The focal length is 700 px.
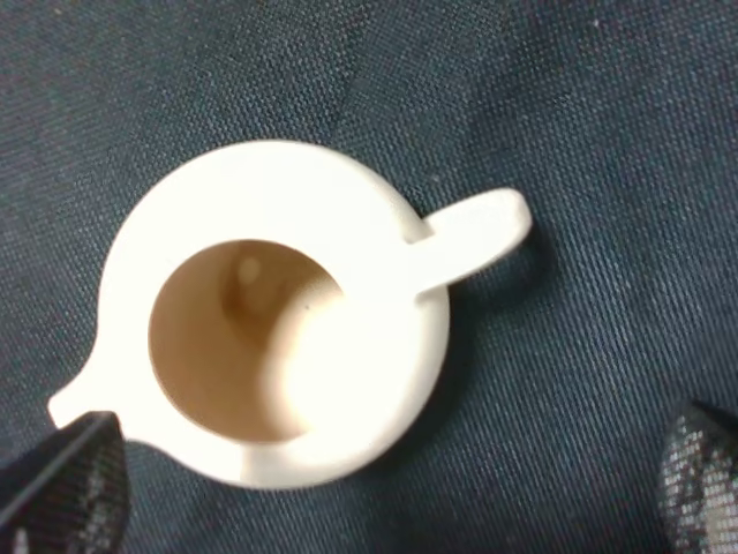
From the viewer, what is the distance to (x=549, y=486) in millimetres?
218

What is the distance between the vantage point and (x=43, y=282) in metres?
0.217

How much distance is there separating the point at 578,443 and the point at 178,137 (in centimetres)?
15.0

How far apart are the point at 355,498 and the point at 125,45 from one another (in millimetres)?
152

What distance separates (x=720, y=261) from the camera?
0.661 ft

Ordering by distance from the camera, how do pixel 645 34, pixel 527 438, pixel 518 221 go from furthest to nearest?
pixel 527 438, pixel 645 34, pixel 518 221

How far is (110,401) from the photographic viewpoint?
162 mm

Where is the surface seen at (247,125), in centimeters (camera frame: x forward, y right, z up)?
(20.4, -3.6, 4.4)

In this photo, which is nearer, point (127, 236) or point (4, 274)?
point (127, 236)

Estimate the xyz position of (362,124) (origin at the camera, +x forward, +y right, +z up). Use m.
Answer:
(0.201, -0.002, 0.044)

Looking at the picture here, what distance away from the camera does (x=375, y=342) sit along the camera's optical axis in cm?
15.6

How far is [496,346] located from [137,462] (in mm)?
119

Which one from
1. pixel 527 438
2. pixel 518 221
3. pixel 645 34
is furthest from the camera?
pixel 527 438

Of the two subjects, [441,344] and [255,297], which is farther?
[255,297]

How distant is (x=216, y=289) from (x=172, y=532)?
8.8cm

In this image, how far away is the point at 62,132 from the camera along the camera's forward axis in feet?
0.682

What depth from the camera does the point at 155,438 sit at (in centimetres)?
16.4

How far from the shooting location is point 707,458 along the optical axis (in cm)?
10.2

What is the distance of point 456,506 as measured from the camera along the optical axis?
0.221 meters

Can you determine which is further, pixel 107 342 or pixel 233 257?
pixel 233 257

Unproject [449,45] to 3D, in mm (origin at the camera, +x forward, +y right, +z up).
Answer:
(195, 21, 64)

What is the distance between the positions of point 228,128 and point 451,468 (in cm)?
12.2

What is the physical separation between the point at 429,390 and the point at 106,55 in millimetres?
131
